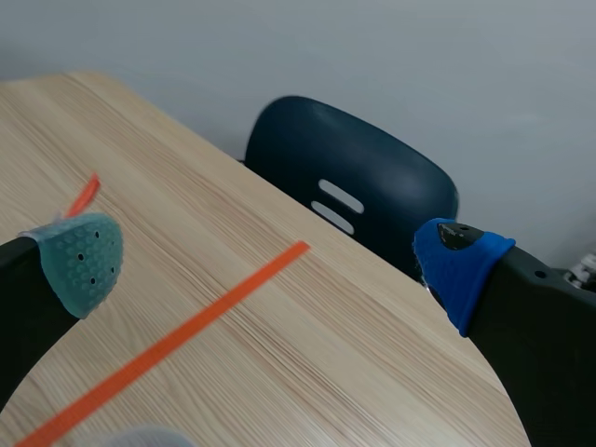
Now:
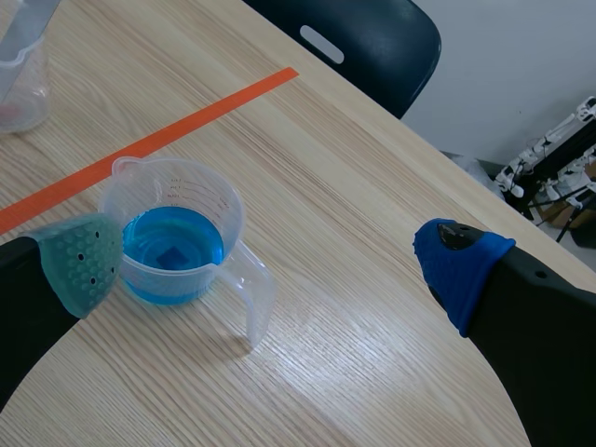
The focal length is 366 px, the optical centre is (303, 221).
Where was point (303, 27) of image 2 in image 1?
[320, 181]
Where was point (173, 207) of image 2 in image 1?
out of view
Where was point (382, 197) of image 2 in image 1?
[403, 394]
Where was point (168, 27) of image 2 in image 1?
[183, 217]
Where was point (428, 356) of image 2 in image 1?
out of view
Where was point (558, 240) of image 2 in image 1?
out of view
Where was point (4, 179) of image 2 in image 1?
out of view
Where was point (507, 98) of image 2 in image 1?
[552, 204]
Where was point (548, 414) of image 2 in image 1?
on the gripper
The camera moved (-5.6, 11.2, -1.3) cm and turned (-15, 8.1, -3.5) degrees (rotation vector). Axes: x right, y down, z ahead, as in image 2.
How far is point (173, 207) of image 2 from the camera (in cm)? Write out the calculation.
Match in image 1: out of view, so can't triangulate
Depth by eye ≈ 29.6 cm
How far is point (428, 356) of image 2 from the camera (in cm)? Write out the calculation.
Match in image 1: out of view, so can't triangulate
Depth by eye ≈ 35.3 cm
